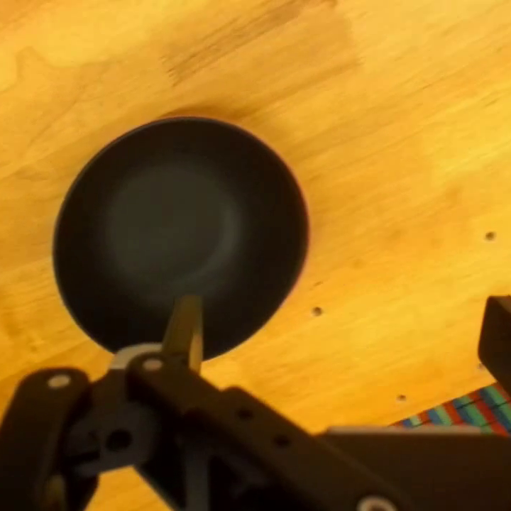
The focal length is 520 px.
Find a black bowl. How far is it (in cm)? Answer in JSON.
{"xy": [177, 221], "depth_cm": 41.4}
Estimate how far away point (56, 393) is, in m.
0.102
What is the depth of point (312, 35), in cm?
37.8
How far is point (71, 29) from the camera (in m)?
0.368
